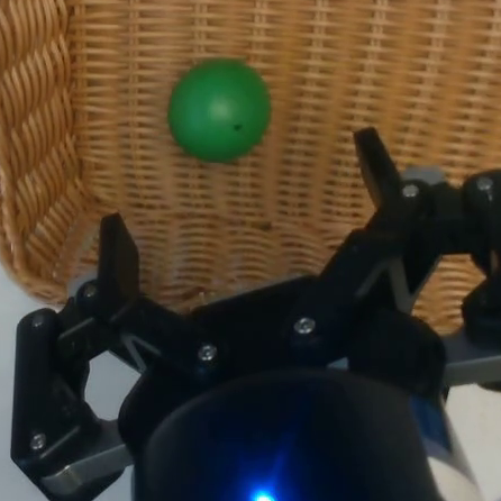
Q1. If the image were wrongly displayed as its mirror image, which way would one look from the weave to find the ball, right or left?
(A) left (B) right
A1. (A) left

Q2. If the weave and the ball are sorted by x with reverse=True, which ends up last, the weave or the ball?
(A) the ball (B) the weave
A2. (B) the weave

